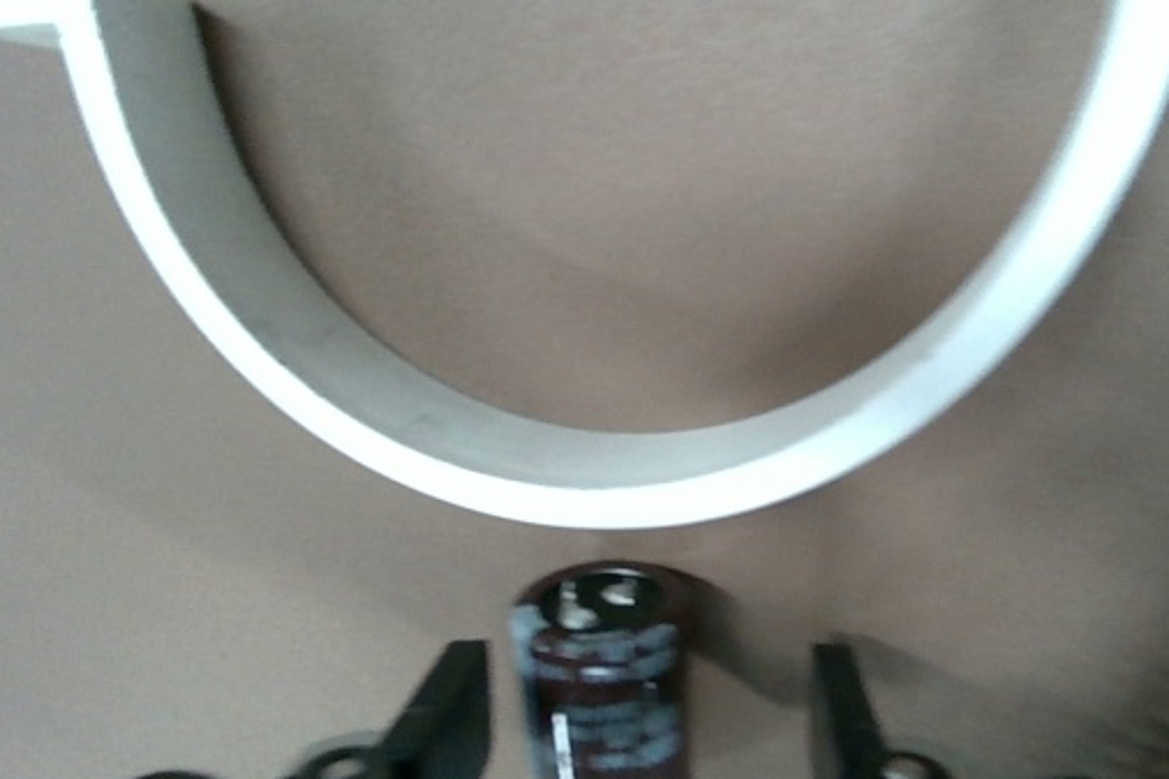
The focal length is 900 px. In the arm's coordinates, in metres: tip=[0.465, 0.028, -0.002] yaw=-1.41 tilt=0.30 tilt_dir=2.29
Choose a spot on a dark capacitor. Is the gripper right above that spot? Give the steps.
Dark capacitor: at (611, 729)
Spot straight below the gripper: (646, 718)
Gap right in the picture ≈ 0.000 m
Gap up in the picture ≈ 0.010 m
Picture right, in the arm's axes = (cos(yaw), sin(yaw)) = (cos(-1.41), sin(-1.41)) = (0.160, -0.987)
Picture up, in the arm's axes = (-sin(yaw), cos(yaw)) = (0.987, 0.160)
Move = gap right · picture right + gap up · picture up = 0.000 · (0.160, -0.987) + 0.010 · (0.987, 0.160) = (0.010, 0.002) m
Goal = tip + move = (0.465, 0.028) + (0.010, 0.002) = (0.475, 0.030) m
Length of the move = √(0.010² + 0.002²) = 0.010 m
Lined up (within 0.02 m)? 0.010 < 0.02, so yes
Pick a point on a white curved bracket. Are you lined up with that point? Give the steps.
White curved bracket: at (583, 475)
Spot straight below the gripper: (646, 718)
Gap right in the picture ≈ -0.005 m
Gap up in the picture ≈ 0.051 m
Picture right, in the arm's axes = (cos(yaw), sin(yaw)) = (cos(-1.41), sin(-1.41)) = (0.160, -0.987)
Picture up, in the arm's axes = (-sin(yaw), cos(yaw)) = (0.987, 0.160)
Move = gap right · picture right + gap up · picture up = -0.005 · (0.160, -0.987) + 0.051 · (0.987, 0.160) = (0.050, 0.013) m
Goal = tip + move = (0.465, 0.028) + (0.050, 0.013) = (0.515, 0.041) m
Length of the move = √(0.050² + 0.013²) = 0.052 m
Lined up (within 0.02 m)? 0.052 ≥ 0.02, so no
